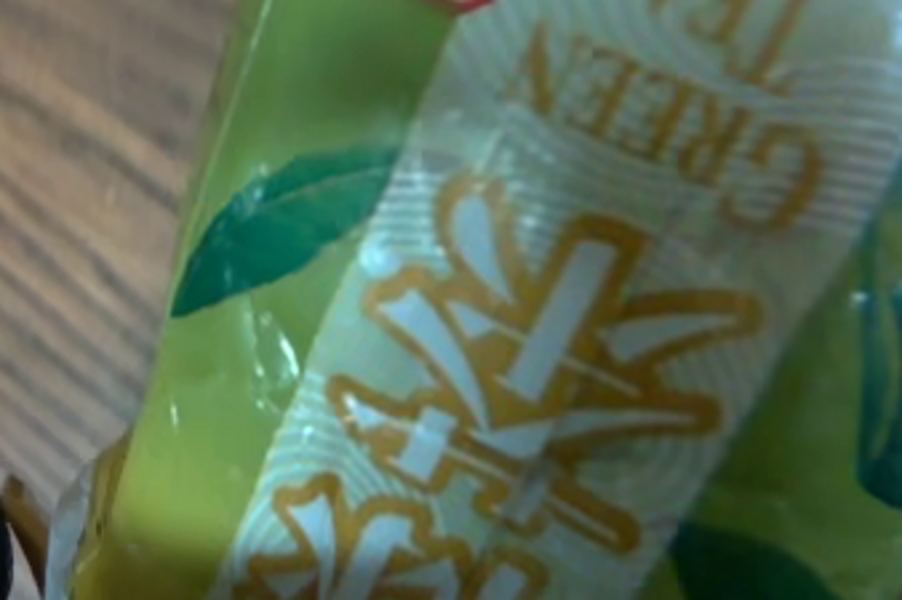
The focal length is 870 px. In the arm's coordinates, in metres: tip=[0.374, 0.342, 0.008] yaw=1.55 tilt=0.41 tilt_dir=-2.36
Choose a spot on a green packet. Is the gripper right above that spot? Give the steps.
Green packet: pixel (719, 364)
Spot straight below the gripper: (326, 527)
Offset right in the image: about 0.034 m
Offset up in the image: about 0.031 m
Image right, in the arm's axes = (cos(yaw), sin(yaw)) = (cos(1.55), sin(1.55)) = (0.021, 1.000)
Image up, in the arm's axes = (-sin(yaw), cos(yaw)) = (-1.000, 0.021)
Move = offset right * image right + offset up * image up = 0.034 * (0.021, 1.000) + 0.031 * (-1.000, 0.021) = (-0.030, 0.035) m
Goal = tip + move = (0.374, 0.342) + (-0.030, 0.035) = (0.344, 0.377) m
Distance to move = sqrt((-0.030)^2 + 0.035^2) = 0.046 m
Lined up (within 0.02 m)? 0.046 >= 0.02, so no
